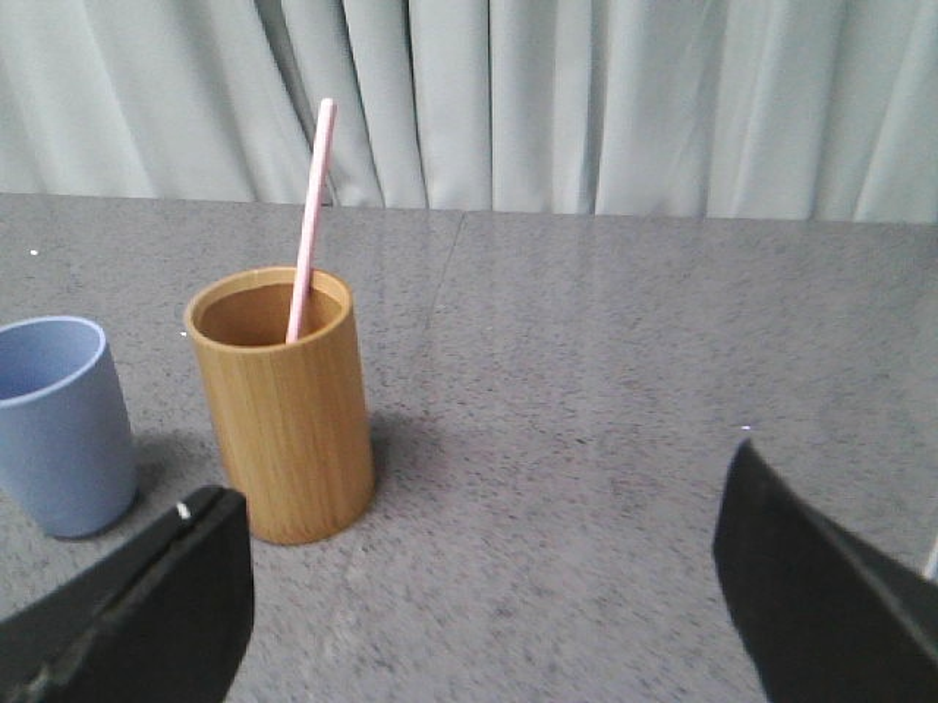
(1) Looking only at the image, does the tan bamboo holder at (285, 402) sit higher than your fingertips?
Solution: yes
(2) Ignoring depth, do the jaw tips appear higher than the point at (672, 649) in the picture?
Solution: yes
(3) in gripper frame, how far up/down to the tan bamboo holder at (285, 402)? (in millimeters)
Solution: 81mm down
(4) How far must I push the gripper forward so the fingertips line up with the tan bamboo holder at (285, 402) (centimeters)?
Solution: roughly 21cm
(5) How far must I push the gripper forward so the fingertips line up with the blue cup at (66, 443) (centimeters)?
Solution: roughly 22cm
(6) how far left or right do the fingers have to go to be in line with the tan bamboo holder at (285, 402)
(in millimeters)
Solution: 90mm to the left
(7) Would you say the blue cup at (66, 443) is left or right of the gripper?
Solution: left
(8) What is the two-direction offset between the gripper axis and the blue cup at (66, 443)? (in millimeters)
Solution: 204mm to the left, 108mm down
